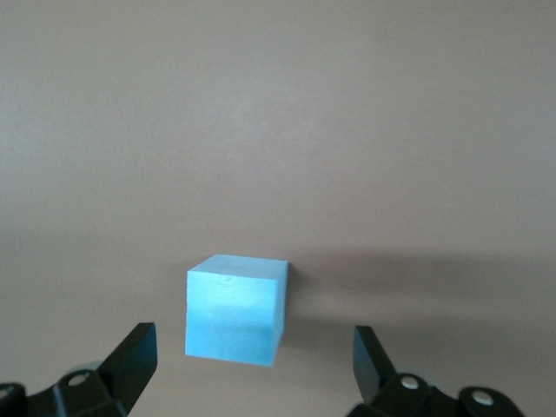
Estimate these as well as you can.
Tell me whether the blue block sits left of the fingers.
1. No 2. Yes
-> 2. Yes
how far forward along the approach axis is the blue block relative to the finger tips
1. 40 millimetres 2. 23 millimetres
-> 1. 40 millimetres
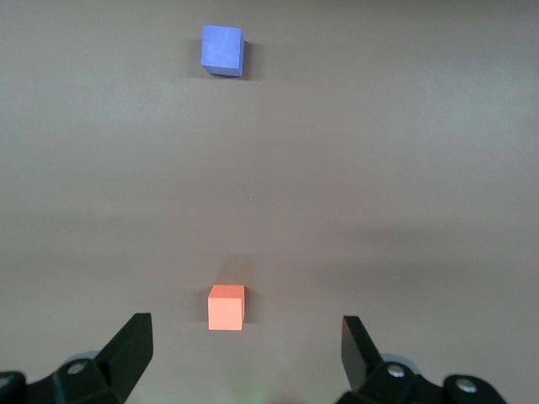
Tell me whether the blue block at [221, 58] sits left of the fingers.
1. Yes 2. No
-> 1. Yes
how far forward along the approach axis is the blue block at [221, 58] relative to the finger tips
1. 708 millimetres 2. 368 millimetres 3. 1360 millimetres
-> 2. 368 millimetres
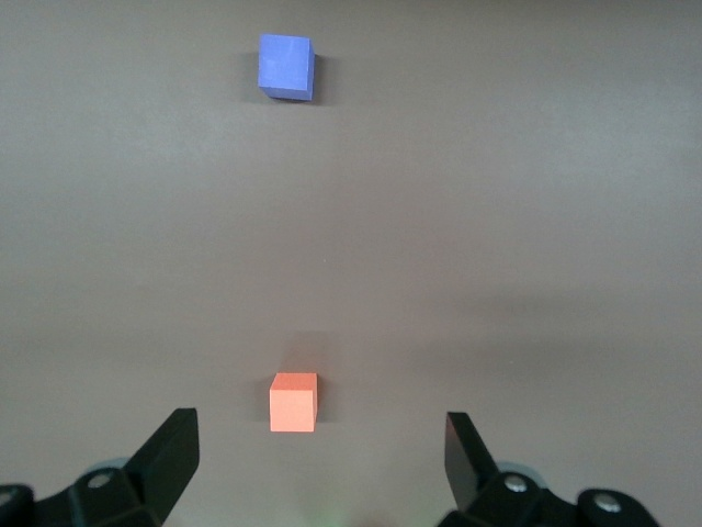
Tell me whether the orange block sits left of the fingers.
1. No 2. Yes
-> 2. Yes
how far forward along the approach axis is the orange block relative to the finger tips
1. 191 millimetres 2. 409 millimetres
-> 2. 409 millimetres
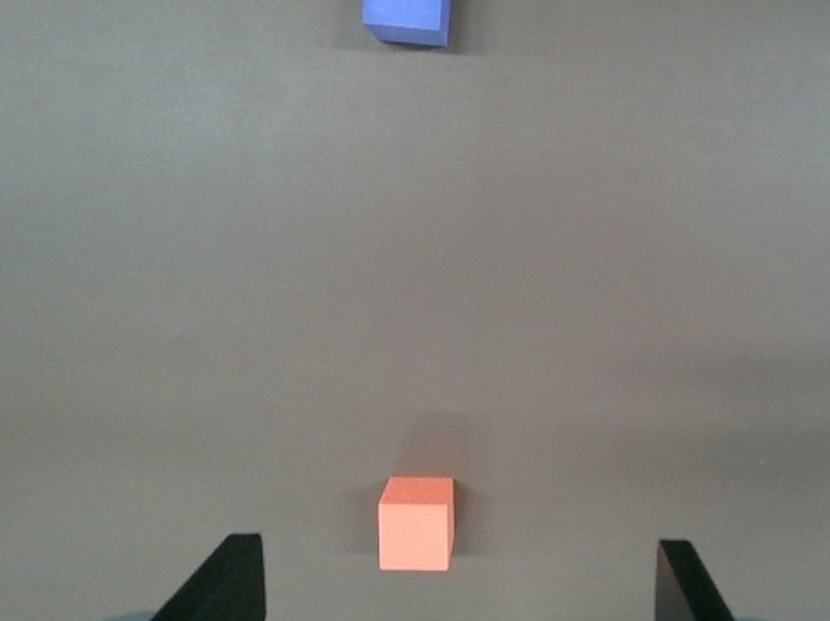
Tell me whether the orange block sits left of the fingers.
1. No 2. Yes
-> 2. Yes
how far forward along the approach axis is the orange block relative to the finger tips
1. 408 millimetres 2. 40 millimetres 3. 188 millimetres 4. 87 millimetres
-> 1. 408 millimetres
